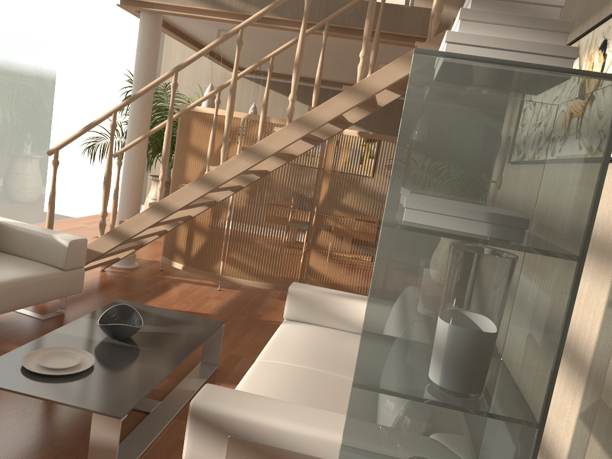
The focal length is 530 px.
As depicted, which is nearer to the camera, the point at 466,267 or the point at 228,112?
the point at 466,267

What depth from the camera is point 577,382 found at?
152cm

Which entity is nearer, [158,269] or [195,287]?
[195,287]

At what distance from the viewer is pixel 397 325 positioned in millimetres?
996

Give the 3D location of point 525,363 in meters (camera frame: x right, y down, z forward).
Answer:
(0.40, 0.24, 0.97)

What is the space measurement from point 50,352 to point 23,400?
0.38 m

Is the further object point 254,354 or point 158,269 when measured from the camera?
point 158,269

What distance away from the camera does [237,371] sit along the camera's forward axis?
3.27 m

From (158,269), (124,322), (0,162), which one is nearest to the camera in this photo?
(124,322)

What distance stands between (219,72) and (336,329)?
19.9ft

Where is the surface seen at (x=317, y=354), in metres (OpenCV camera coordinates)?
(0.06, 0.63, 2.67)

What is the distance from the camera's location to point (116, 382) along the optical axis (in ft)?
7.40

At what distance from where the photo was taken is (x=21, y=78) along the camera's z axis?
5.79m

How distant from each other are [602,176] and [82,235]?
6.21 meters

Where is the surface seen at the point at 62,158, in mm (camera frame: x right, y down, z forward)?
(-3107, -904, 6762)

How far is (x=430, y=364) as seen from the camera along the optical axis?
100 centimetres

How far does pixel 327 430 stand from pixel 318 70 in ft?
11.2

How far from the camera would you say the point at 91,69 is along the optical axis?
7.02m

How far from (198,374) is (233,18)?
3.10 m

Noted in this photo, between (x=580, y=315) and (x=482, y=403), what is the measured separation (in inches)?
30.7

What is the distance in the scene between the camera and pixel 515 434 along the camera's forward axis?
985mm

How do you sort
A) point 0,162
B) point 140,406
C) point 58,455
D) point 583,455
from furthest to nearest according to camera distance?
1. point 0,162
2. point 140,406
3. point 58,455
4. point 583,455

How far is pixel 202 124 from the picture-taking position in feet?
16.0
